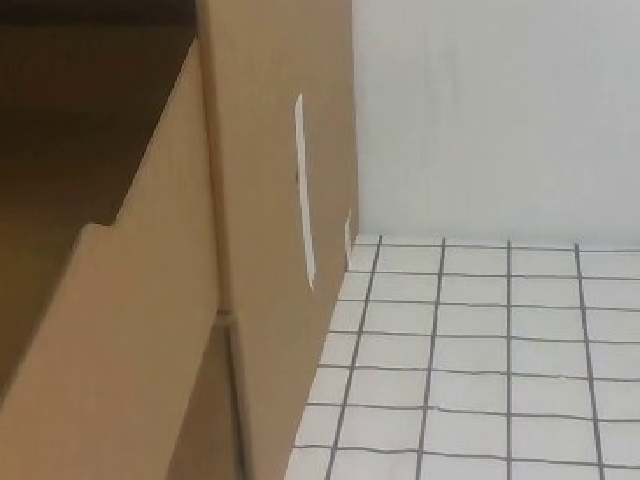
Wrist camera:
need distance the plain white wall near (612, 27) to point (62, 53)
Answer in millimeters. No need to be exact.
358
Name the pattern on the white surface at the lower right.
a grid of dark lines
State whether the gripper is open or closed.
No gripper can be made out in the photo, so its state can't be told.
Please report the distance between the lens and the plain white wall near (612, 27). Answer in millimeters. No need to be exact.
696
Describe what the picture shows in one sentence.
A brown cardboard structure with an open cut-out stands beside a white surface marked with a dark grid, with a plain whitish wall behind.
